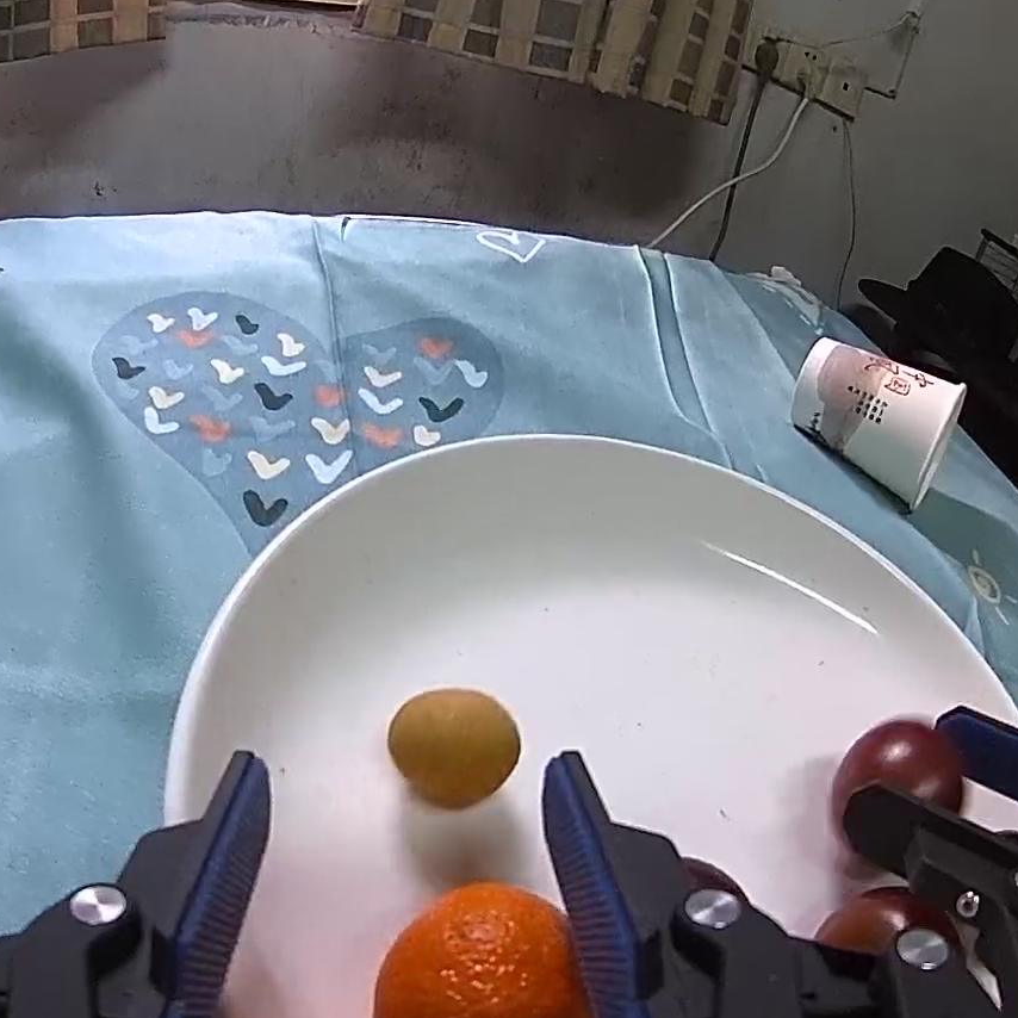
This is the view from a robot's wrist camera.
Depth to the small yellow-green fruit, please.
approximately 150 millimeters
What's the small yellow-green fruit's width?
approximately 27 millimeters
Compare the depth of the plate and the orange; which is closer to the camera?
the orange
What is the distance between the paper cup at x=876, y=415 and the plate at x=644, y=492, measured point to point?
approximately 169 millimeters
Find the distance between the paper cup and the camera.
approximately 297 millimeters
